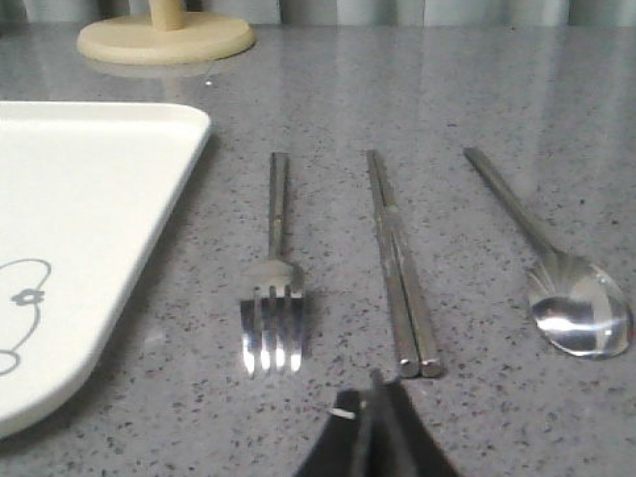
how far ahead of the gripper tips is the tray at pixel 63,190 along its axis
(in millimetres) 217
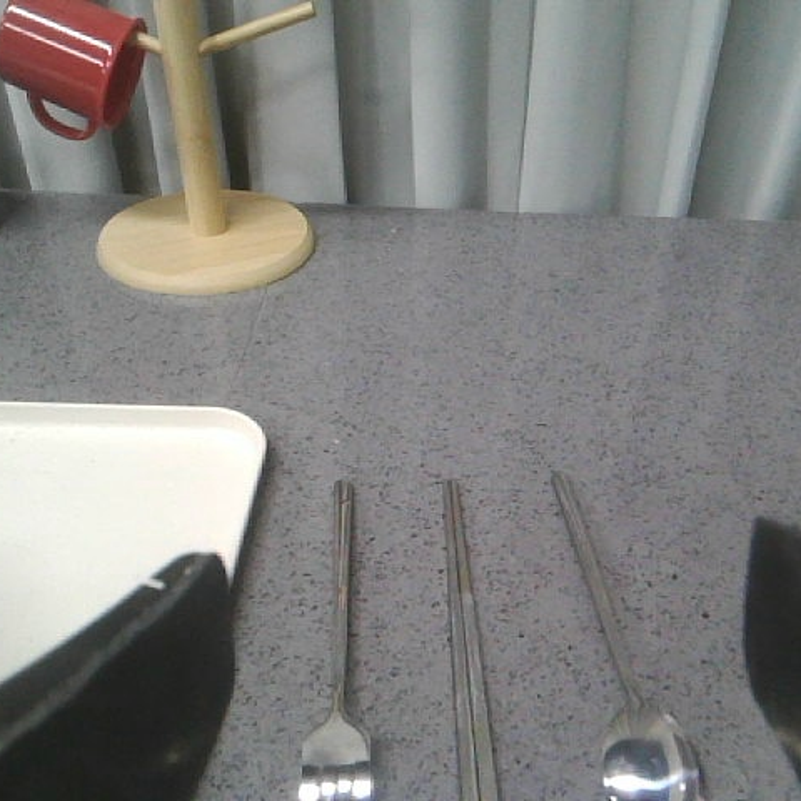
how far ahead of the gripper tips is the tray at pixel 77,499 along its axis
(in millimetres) 248
